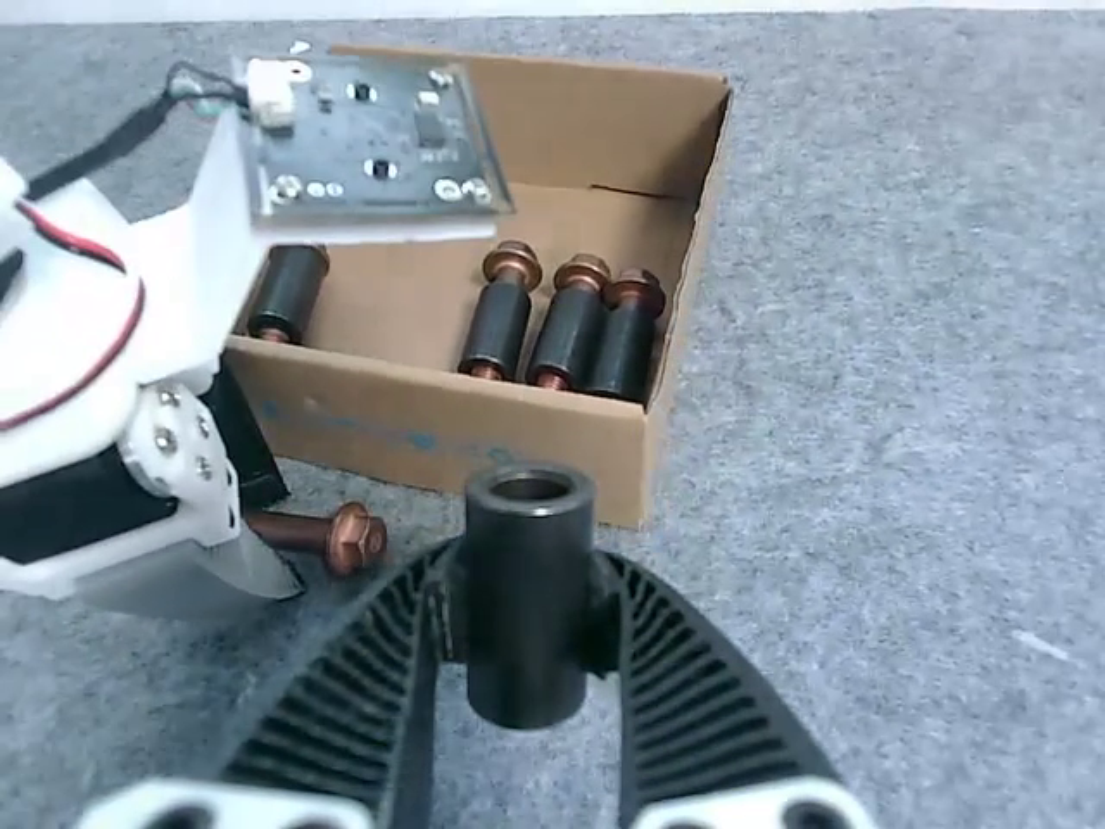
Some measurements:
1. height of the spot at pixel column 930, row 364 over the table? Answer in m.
0.000 meters
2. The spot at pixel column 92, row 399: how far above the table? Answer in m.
0.100 meters
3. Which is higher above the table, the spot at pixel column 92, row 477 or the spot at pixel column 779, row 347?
the spot at pixel column 92, row 477
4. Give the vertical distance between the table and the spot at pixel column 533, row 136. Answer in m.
0.030 meters
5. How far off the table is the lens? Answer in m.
0.194 meters
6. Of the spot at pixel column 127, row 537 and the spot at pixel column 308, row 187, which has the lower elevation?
the spot at pixel column 127, row 537
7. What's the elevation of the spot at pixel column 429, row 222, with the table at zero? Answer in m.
0.113 meters
